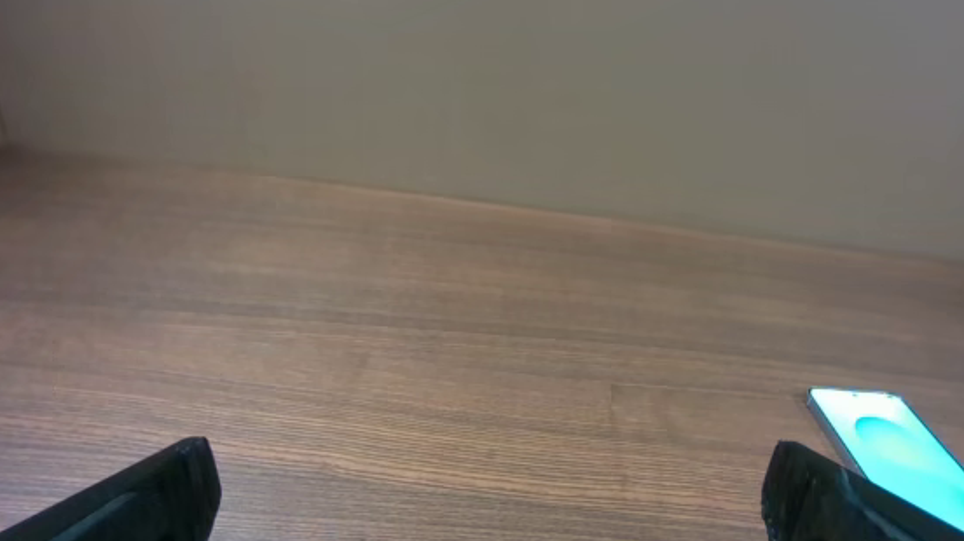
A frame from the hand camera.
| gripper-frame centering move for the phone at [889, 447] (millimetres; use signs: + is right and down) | +242, +181 |
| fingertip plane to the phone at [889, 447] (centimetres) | 19.4 |
